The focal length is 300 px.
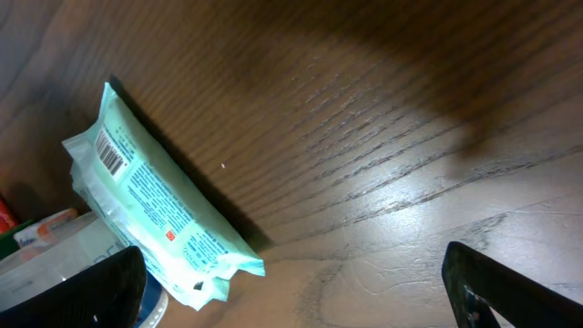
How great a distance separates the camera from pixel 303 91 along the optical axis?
12.5 centimetres

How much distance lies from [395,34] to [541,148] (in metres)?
0.063

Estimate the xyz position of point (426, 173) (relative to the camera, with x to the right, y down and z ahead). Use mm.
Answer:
(55, 4, 118)

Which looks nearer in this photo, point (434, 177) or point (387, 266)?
point (434, 177)

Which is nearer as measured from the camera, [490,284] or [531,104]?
[490,284]

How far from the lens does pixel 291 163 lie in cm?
14.1

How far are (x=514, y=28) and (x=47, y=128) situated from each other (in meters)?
0.270

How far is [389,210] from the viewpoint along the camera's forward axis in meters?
0.131

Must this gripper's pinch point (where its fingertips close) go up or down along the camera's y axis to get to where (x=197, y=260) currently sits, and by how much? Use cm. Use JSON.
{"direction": "down", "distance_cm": 1.8}

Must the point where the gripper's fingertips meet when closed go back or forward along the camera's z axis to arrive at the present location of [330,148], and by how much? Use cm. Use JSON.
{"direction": "forward", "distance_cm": 3.5}

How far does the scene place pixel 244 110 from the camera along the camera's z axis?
139mm

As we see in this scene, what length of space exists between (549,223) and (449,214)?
0.033 m

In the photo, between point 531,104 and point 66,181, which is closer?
point 531,104

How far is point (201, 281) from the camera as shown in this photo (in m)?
0.173

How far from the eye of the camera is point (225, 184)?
0.163 meters

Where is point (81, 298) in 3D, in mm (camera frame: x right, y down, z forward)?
(-46, 30, 66)

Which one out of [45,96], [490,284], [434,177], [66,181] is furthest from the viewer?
[66,181]

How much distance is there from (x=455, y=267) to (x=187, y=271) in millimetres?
137

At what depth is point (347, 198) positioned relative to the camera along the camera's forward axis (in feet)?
0.449

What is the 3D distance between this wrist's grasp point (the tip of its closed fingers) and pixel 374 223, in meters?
0.058

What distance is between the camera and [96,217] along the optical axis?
188mm

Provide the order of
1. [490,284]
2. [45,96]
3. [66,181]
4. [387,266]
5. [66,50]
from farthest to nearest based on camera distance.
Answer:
1. [66,181]
2. [45,96]
3. [66,50]
4. [387,266]
5. [490,284]

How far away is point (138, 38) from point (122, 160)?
0.065m

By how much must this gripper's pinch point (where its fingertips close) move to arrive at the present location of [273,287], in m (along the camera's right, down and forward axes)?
(-0.009, 0.042, 0.087)

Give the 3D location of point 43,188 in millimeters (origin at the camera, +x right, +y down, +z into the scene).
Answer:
(-207, 21, 246)

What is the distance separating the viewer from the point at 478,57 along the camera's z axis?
0.097 metres

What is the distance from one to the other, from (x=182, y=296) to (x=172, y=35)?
0.495ft
